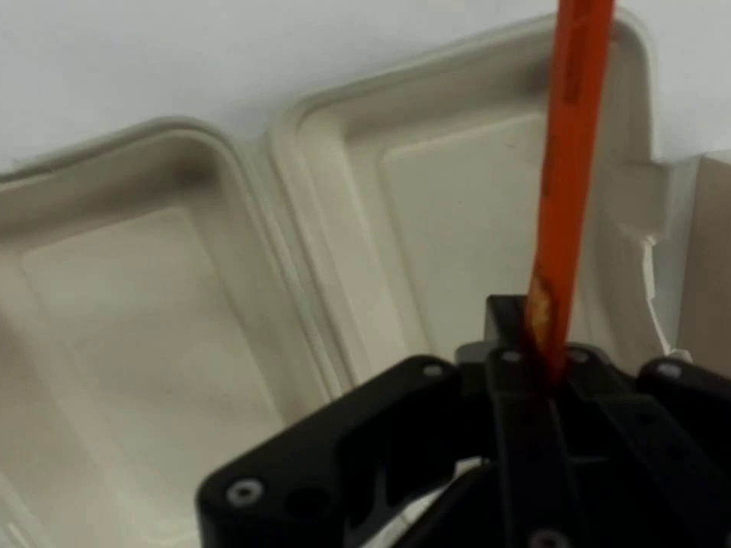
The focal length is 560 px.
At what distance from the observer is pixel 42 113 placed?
25.2 cm

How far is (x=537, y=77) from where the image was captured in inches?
8.73

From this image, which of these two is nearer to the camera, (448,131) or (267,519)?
(267,519)

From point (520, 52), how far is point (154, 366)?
222 mm

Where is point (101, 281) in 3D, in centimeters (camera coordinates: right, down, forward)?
(-12.2, 0.4, 27.1)

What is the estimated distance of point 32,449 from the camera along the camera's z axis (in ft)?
0.862

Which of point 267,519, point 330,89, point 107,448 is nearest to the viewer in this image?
point 267,519

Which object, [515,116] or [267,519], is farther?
[515,116]

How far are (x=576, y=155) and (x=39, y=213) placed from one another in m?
0.228

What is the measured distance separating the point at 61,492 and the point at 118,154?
0.166 metres

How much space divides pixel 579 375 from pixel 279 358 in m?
0.184

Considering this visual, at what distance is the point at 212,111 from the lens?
0.247 m

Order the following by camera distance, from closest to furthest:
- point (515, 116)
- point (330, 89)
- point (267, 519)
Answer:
point (267, 519) → point (330, 89) → point (515, 116)

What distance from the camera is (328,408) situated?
4.23 inches

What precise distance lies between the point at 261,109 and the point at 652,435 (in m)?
0.206

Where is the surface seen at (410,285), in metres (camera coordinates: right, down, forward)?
(0.021, 0.006, 0.259)

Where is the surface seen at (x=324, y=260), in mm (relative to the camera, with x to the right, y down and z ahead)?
(-16, -5, 226)

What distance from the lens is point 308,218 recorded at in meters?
0.224

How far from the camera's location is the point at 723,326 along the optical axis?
0.769 ft

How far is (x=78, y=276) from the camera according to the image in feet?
0.885

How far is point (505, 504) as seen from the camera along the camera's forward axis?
73 mm

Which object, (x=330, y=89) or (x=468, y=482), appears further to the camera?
(x=330, y=89)

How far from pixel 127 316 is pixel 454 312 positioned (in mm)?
156
